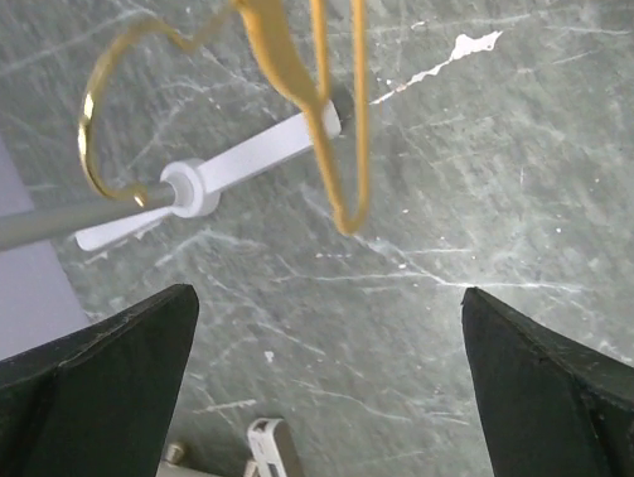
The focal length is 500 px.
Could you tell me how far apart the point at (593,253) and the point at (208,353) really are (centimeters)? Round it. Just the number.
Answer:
42
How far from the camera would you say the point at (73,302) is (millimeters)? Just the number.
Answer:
675
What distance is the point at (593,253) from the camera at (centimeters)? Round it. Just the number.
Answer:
35
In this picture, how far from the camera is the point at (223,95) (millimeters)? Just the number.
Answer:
478
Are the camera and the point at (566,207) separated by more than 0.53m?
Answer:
No
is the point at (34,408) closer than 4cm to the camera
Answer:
No
